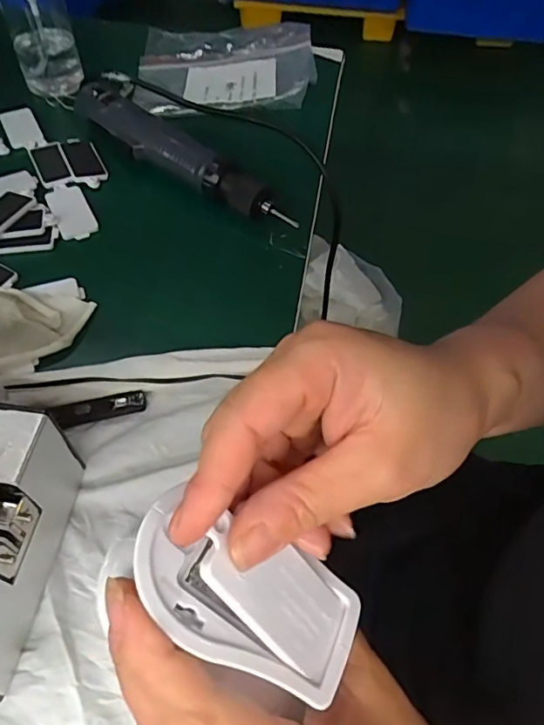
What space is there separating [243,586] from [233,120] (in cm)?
47.8

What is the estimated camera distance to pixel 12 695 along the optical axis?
26.5cm

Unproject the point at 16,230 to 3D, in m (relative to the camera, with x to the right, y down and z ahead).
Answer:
(-0.214, -0.111, 0.435)

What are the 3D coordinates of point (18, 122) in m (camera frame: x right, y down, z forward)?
(-0.257, -0.244, 0.526)

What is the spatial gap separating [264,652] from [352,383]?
0.098 m

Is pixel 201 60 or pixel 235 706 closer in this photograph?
pixel 235 706

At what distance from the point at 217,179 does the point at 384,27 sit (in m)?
2.000

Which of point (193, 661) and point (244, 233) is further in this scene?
point (244, 233)

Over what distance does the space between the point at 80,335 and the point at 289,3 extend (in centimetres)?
222.2

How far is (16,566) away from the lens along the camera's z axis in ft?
0.839

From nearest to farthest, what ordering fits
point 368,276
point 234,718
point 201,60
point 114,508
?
1. point 234,718
2. point 114,508
3. point 201,60
4. point 368,276

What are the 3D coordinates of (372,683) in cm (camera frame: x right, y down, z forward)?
(3.9, 12.4, 20.1)

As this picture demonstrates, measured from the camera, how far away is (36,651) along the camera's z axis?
27.5 cm

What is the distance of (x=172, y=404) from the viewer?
359mm

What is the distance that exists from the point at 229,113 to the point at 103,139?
130 millimetres

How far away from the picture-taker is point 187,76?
0.584 metres

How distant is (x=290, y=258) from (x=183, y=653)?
0.335m

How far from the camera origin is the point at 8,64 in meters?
0.532

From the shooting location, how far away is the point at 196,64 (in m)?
0.595

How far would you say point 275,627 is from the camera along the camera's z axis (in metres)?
0.180

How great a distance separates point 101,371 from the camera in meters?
0.361

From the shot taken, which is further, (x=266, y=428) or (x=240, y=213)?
(x=240, y=213)

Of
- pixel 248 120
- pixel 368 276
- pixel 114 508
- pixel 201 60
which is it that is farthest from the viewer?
pixel 368 276
